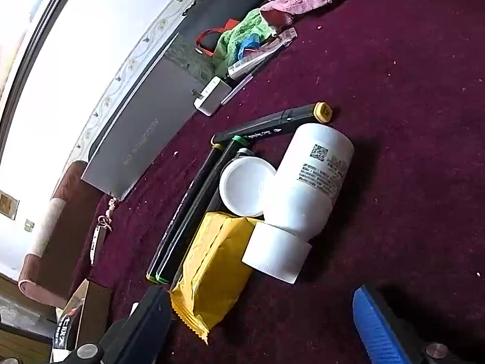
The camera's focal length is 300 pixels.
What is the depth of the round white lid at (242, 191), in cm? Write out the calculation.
Real span ≈ 3.5 cm
Edge pixels: (235, 214), (254, 155)
Apparent span = sqrt((254 - 235)^2 + (214 - 155)^2) = 62 px
Depth = focal length * real span / apparent span = 300 * 3.5 / 62 = 16.9 cm
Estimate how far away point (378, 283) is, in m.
0.117
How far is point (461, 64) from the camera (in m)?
0.125
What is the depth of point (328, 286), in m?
0.135
